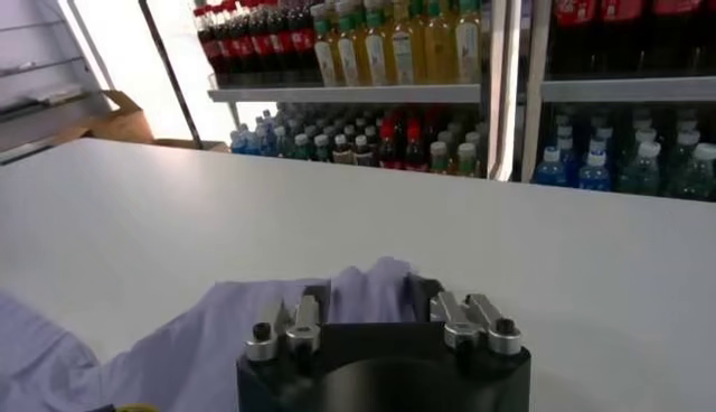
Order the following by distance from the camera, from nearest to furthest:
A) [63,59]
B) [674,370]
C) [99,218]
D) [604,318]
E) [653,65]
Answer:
[674,370]
[604,318]
[99,218]
[653,65]
[63,59]

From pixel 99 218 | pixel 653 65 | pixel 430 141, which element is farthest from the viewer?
pixel 430 141

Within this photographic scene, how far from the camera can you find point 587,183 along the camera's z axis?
0.765 m

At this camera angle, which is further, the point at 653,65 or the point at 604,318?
the point at 653,65

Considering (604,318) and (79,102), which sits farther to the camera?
(79,102)

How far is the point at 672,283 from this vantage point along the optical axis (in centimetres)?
21.1

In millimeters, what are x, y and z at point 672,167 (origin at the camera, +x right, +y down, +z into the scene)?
(597, -83, 706)

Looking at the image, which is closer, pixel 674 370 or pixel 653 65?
pixel 674 370

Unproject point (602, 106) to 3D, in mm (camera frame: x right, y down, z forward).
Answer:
(570, -245, 872)

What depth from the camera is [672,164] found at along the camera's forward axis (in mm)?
708

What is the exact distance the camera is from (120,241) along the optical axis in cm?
36.5

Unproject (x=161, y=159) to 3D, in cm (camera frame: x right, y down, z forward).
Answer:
(-29.0, -7.4, 53.4)

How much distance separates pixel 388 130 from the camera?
0.975m

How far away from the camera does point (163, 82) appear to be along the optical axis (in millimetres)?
2318

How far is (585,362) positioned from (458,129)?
85.7cm

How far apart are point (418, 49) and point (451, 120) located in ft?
0.842

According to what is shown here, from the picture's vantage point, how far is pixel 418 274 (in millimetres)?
253

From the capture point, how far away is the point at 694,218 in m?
0.248

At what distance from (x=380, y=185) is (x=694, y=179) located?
67.2 centimetres

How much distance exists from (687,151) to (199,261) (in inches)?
33.70

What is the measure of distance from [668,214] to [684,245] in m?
0.034

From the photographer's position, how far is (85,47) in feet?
8.473

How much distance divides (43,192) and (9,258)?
17.8 centimetres
